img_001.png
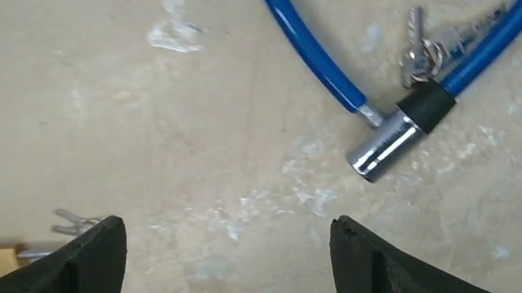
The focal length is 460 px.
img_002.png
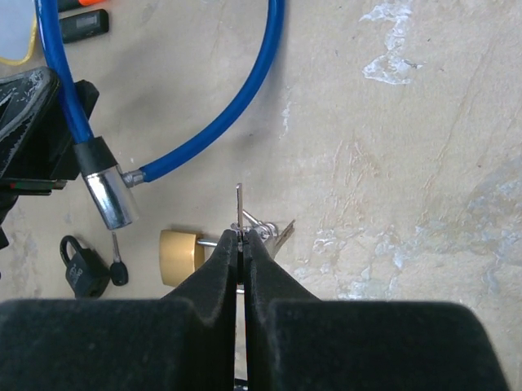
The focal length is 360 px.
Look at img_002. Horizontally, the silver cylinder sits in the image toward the left.
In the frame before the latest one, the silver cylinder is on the right.
